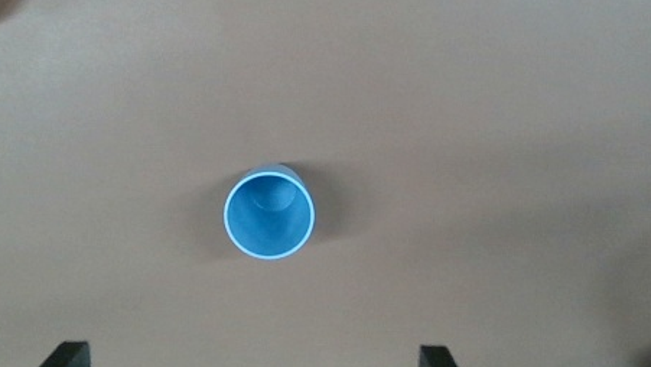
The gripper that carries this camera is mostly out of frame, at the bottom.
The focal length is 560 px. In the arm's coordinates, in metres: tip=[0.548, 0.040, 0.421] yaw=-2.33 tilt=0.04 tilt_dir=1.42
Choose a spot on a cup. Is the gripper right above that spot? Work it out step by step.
Cup: pixel (269, 214)
Where the gripper would land: (294, 157)
Offset right in the image ≈ -0.026 m
Offset up in the image ≈ -0.058 m
Image right, in the arm's axes = (cos(yaw), sin(yaw)) = (cos(-2.33), sin(-2.33)) = (-0.688, -0.725)
Image up, in the arm's axes = (-sin(yaw), cos(yaw)) = (0.725, -0.688)
Move = offset right * image right + offset up * image up = -0.026 * (-0.688, -0.725) + (-0.058) * (0.725, -0.688) = (-0.024, 0.059) m
Target = tip + move = (0.548, 0.040) + (-0.024, 0.059) = (0.524, 0.099) m
Distance to move = sqrt((-0.024)^2 + 0.059^2) = 0.064 m
Lined up (within 0.02 m)? 0.064 >= 0.02, so no
